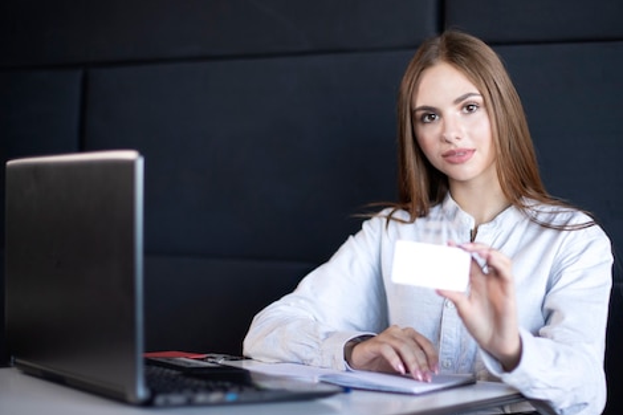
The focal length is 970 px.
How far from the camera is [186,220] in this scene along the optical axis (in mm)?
2768

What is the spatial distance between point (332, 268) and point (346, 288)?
0.05m

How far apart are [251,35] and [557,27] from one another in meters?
0.87

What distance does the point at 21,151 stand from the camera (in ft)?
10.1

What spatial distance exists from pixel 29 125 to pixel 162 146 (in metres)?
0.51

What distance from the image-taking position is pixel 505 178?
191cm

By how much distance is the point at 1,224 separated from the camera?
307 cm

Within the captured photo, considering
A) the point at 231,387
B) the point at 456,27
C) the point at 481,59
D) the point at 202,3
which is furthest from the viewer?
the point at 202,3

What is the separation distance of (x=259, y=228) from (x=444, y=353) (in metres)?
0.92

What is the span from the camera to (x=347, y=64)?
251 centimetres

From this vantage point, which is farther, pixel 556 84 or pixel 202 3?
pixel 202 3

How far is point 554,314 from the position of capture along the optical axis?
1.60 m

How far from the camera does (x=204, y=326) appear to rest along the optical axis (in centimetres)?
254

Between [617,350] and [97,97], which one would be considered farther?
[97,97]

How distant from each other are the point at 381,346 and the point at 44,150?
1.80 metres

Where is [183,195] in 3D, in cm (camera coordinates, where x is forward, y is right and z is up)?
(278, -36, 3)

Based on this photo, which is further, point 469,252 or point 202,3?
point 202,3

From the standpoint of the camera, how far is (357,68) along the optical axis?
8.20ft

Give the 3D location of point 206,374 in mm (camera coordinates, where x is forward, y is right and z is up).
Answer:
(1466, -159, -251)

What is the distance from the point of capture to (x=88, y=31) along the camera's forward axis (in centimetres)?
303

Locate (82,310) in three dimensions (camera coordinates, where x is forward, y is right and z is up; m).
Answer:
(1.27, -0.30, -0.13)

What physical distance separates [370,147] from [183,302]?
2.12 ft

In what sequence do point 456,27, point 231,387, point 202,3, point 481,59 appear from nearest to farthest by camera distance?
point 231,387, point 481,59, point 456,27, point 202,3
